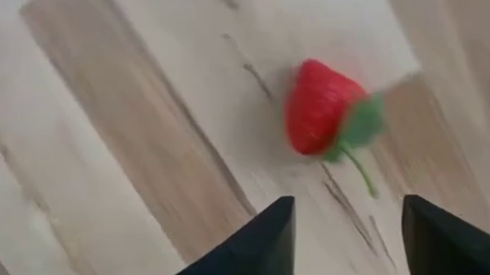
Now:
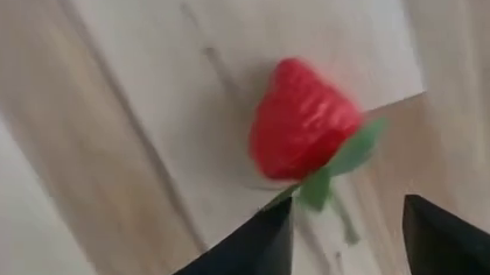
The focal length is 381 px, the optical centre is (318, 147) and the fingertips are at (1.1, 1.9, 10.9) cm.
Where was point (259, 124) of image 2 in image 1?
[290, 114]
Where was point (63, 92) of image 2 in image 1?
[142, 111]
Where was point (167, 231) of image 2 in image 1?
[229, 212]
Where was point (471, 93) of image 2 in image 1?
[460, 65]
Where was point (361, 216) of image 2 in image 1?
[383, 178]
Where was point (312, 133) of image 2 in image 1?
[330, 111]
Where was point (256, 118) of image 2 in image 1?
[287, 110]
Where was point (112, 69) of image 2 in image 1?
[176, 89]
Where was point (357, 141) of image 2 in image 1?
[368, 114]
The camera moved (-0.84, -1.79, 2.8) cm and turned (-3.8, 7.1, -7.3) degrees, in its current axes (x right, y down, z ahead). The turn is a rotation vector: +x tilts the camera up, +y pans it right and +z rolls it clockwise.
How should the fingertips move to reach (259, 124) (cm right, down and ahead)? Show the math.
Match in image 1: (290, 114)
Lens distortion: small
Corrected for the turn = (290, 114) rotated by (3.8, -7.1, 7.3) degrees = (248, 81)
Shift in y = 81 - 124 = -43 px
Pixels from centre = 81 - 147 = -66 px
Depth = (focal length · move down - pixels from centre · move ahead) / shift = (381 · (-1.79) - (-66) · 2.8) / (-43) = (-681.99 - (-184.8)) / (-43) = -497.19 / (-43) = 11.6 cm
Right of the camera = (x - centre x) · depth / focal length = (259 - 318) · 11.6 / 381 = -1.8 cm
Down from the camera = (y - centre y) · depth / focal length = (124 - 147) · 11.6 / 381 = -0.7 cm
From the fingertips = (right, down, depth) - fingertips = (-1.8, -0.7, 11.6) - (1.1, 1.9, 10.9) = (-2.9, -2.6, 0.7) cm
Between the fingers? no
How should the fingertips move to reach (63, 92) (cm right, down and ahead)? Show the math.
Match in image 1: (142, 111)
Lens distortion: small
Corrected for the turn = (142, 111) rotated by (3.8, -7.1, 7.3) degrees = (87, 55)
Shift in y = 55 - 92 = -37 px
Pixels from centre = 55 - 147 = -92 px
Depth = (focal length · move down - pixels from centre · move ahead) / shift = (381 · (-1.79) - (-92) · 2.8) / (-37) = (-681.99 - (-257.6)) / (-37) = -424.39 / (-37) = 11.5 cm
Right of the camera = (x - centre x) · depth / focal length = (63 - 318) · 11.5 / 381 = -7.7 cm
Down from the camera = (y - centre y) · depth / focal length = (92 - 147) · 11.5 / 381 = -1.7 cm
From the fingertips = (right, down, depth) - fingertips = (-7.7, -1.7, 11.5) - (1.1, 1.9, 10.9) = (-8.8, -3.6, 0.6) cm
Between the fingers? no
